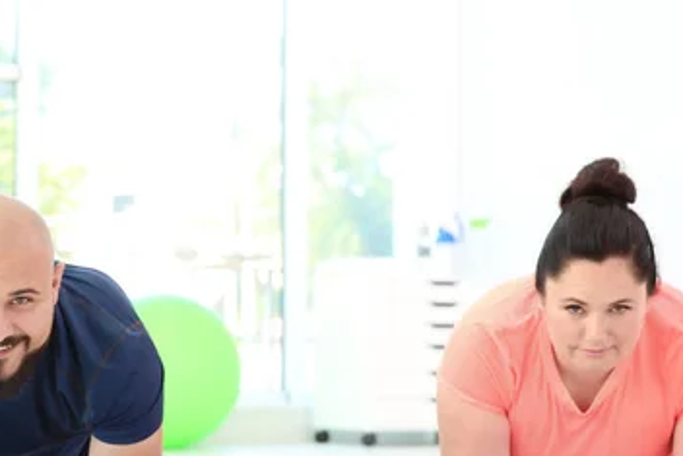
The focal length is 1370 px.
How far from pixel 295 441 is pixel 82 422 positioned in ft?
11.8

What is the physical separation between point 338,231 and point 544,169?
998 mm

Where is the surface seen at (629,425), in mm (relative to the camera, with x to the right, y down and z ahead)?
(555, 382, 2654)

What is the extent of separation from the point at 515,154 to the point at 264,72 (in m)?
1.19

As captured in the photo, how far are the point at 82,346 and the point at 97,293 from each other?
0.16 m

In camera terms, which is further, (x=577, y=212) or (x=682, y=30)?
(x=682, y=30)

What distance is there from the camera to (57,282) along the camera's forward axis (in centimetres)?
230

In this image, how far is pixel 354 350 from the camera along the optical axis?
5.76 meters

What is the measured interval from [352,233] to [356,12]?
1.01 metres

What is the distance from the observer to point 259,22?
6.24 m

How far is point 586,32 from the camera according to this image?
5.78 meters

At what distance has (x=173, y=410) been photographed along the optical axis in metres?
5.15

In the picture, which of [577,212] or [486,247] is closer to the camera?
[577,212]

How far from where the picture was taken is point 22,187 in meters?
5.81

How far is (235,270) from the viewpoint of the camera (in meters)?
6.18

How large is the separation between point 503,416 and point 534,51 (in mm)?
3648

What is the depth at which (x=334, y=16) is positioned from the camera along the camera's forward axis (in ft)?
20.6

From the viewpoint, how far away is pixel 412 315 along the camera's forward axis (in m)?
5.79

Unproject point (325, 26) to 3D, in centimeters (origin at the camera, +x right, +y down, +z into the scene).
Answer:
(-8, -92, 628)

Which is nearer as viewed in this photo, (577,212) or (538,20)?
(577,212)

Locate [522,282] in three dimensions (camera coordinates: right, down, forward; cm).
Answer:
(37, 11, 284)
